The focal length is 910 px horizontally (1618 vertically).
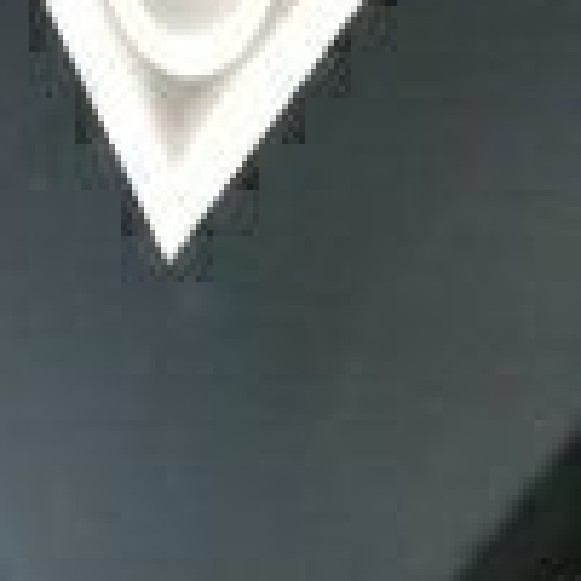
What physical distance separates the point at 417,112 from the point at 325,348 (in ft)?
0.113

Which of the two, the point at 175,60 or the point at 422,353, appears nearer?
the point at 175,60

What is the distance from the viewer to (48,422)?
19.3 cm

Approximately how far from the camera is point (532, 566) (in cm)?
21.4

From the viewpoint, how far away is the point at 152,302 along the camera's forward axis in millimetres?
193

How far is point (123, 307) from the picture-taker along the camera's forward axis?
0.192 meters

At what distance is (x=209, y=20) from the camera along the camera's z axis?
176mm

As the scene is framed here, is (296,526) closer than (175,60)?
No

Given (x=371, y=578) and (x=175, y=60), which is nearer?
(x=175, y=60)

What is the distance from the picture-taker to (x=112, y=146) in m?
0.186

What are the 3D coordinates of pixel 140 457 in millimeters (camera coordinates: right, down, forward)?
(-33, 21, 198)

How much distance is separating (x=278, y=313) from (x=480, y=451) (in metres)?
0.049

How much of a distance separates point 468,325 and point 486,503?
0.081 ft

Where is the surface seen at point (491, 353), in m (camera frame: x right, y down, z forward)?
(0.044, 0.008, 0.204)

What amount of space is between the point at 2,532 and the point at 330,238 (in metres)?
0.080

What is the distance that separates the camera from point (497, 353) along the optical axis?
0.204 metres

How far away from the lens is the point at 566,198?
20.0 centimetres

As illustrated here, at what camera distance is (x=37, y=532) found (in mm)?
197

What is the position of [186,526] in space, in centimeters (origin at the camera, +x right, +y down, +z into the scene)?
(-2.3, 3.0, 20.2)
